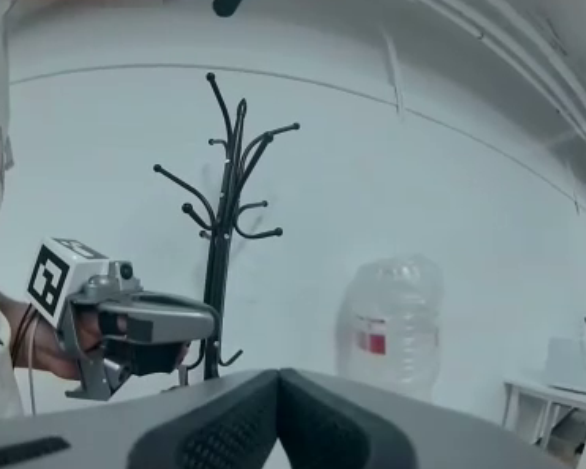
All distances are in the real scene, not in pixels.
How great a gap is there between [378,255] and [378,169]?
14.57 inches

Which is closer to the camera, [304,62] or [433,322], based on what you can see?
[433,322]

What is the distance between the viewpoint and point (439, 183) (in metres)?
1.071

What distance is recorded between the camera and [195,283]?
28.48 inches

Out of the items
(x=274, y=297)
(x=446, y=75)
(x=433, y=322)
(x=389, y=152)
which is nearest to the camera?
(x=433, y=322)

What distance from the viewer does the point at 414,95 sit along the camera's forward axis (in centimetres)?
118.6

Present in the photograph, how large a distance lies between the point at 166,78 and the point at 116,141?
0.374 meters

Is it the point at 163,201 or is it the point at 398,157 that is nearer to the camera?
the point at 163,201

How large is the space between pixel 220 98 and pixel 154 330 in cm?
54.3

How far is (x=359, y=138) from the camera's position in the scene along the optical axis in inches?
39.76

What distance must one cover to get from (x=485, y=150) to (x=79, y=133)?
2142 millimetres

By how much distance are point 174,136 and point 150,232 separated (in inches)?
15.26

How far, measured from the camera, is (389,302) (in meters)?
0.611

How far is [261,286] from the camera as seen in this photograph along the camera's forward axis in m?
0.771

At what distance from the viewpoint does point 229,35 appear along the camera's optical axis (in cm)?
101.0

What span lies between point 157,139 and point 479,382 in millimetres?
1830

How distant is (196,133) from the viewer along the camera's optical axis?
0.846 metres

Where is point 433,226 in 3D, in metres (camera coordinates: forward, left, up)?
(1.001, -0.631, 0.041)

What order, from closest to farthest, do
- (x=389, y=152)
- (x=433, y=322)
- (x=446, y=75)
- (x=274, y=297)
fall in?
(x=433, y=322), (x=274, y=297), (x=389, y=152), (x=446, y=75)

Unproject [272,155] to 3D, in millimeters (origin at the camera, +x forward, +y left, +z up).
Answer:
(893, 76, 304)

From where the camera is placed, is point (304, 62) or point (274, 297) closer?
point (274, 297)

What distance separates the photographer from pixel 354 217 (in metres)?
0.911

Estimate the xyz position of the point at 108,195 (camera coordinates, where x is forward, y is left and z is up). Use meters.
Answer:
(0.718, 0.663, 0.154)
